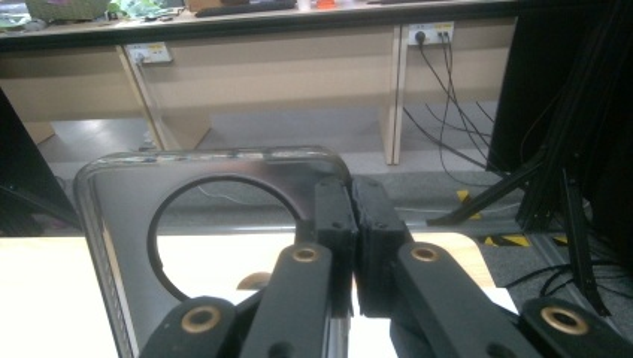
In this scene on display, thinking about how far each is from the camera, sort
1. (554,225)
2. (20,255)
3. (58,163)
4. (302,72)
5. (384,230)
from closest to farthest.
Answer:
(384,230) → (20,255) → (554,225) → (302,72) → (58,163)

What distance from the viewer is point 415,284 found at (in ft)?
0.20

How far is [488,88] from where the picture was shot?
4.417 ft

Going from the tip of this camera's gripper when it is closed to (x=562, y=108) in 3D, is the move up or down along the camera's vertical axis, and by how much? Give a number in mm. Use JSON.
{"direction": "up", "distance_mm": 227}

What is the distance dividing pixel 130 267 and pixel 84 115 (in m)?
1.88

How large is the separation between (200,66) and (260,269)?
4.355 feet

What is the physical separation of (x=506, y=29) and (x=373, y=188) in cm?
142.9

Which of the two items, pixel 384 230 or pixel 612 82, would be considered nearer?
pixel 384 230

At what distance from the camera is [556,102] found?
41.25 inches

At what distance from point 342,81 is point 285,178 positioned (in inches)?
56.15

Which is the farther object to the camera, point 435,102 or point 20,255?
point 435,102

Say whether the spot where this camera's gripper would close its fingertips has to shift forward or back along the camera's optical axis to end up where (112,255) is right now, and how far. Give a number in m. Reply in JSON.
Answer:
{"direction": "forward", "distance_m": 0.024}

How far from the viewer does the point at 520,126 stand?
116.2 cm

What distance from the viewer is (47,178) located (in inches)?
48.47

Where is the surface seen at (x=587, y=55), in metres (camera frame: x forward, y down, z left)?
(0.865, -0.336, -0.730)

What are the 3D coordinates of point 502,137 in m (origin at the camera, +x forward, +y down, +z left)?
(1.226, -0.163, -0.709)

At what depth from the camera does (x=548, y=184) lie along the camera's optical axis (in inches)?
42.15

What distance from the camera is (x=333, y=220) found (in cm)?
8.4

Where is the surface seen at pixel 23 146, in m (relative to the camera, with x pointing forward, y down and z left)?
(1.144, -0.121, 1.041)

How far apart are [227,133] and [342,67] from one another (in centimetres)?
99.3

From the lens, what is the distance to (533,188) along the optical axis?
1123 mm

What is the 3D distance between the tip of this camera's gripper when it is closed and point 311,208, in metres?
0.02

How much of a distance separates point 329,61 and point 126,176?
4.611ft

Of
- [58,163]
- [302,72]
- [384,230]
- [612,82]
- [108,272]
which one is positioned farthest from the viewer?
[58,163]

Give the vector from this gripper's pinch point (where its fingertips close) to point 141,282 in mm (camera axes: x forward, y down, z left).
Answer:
(32, 38, 87)

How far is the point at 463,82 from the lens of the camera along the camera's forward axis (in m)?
1.35

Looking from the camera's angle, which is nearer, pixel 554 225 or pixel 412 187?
pixel 554 225
